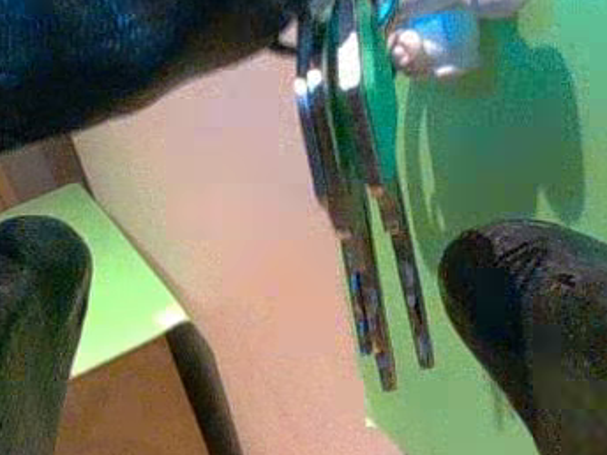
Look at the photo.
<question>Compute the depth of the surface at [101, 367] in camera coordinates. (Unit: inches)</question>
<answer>27.8</answer>
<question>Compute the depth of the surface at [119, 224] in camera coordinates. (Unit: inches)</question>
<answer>35.9</answer>
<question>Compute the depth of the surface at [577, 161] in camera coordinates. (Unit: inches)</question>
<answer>7.2</answer>
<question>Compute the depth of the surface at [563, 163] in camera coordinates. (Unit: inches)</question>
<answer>7.4</answer>
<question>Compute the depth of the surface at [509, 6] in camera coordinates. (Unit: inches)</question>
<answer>6.5</answer>
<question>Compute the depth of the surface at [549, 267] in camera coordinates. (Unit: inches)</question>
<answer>3.4</answer>
